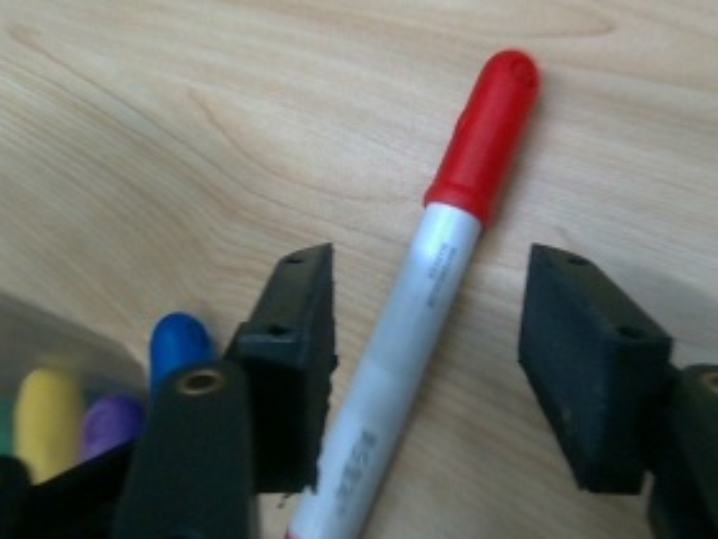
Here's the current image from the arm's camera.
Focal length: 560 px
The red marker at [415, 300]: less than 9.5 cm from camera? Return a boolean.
false
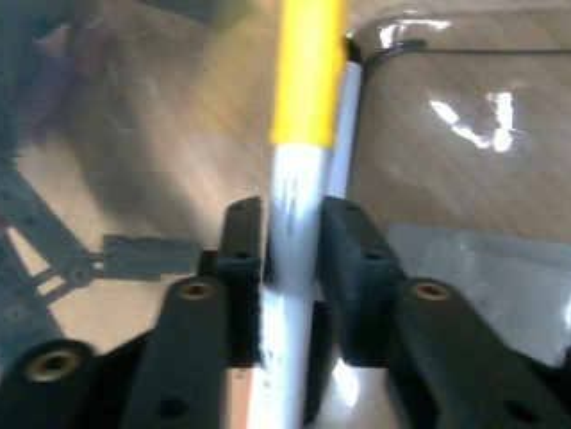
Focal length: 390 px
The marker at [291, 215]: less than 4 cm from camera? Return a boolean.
false
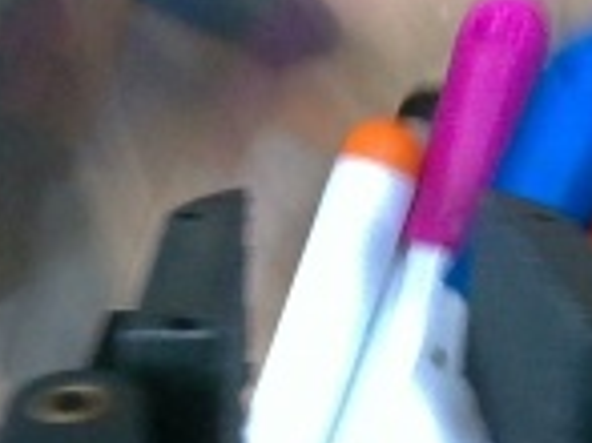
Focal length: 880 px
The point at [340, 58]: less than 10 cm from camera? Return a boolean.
false
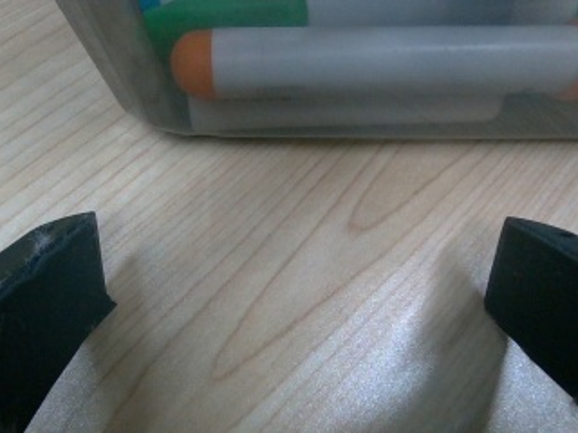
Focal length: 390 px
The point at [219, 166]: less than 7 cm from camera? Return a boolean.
false
